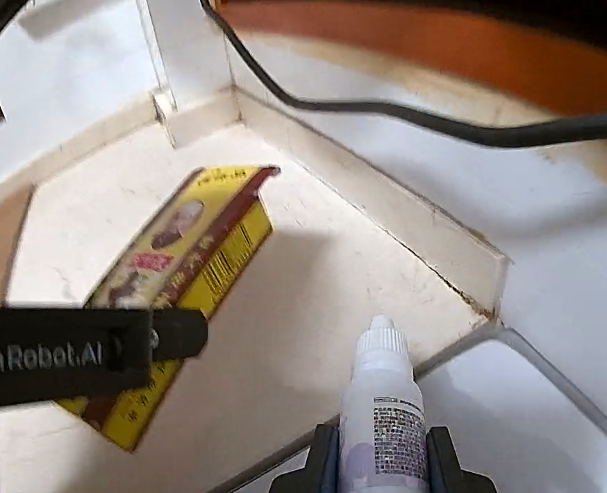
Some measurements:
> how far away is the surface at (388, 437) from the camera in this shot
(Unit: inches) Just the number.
3.9
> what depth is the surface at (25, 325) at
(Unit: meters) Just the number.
0.080
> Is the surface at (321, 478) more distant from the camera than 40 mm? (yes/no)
yes
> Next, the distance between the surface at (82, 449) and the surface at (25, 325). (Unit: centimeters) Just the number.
7.5
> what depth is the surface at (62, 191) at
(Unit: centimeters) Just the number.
32.3
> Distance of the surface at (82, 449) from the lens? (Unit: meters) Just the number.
0.128
